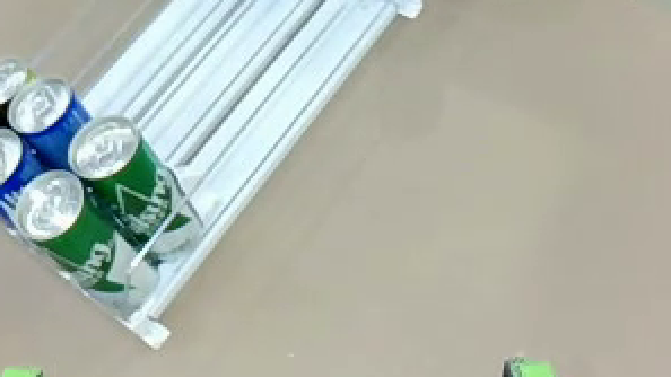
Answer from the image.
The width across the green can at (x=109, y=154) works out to 5.1 cm.
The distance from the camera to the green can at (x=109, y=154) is 54.0 cm.
